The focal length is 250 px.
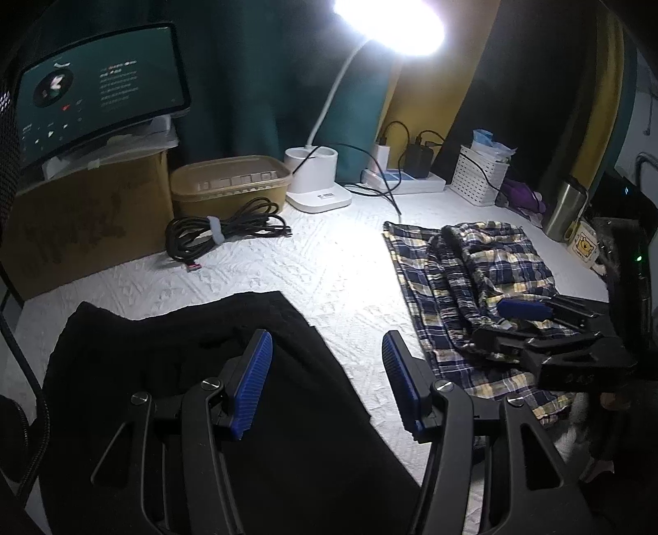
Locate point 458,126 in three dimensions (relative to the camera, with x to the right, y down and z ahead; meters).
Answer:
(0.287, -0.314, 0.424)

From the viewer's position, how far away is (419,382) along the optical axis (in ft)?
0.255

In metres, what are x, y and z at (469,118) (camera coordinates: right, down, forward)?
(0.312, -0.333, 0.408)

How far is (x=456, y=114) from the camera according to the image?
40.2 cm

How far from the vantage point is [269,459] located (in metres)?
0.119

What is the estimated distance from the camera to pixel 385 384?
18.2 cm

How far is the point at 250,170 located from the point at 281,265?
15.0 centimetres

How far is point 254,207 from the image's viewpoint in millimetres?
294

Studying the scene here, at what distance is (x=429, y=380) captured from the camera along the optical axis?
7.9cm

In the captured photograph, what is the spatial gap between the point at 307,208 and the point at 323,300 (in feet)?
0.543

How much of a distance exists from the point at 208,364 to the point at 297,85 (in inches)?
14.18

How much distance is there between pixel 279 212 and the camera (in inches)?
13.60

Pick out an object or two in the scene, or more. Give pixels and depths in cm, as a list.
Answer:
- black garment [171,353]: 15.1 cm
- white table cover [329,279]: 26.1 cm

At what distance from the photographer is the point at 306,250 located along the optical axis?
11.46 inches

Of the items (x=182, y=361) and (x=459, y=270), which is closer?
(x=182, y=361)

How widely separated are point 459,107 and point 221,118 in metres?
0.453

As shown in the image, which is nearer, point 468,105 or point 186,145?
point 186,145
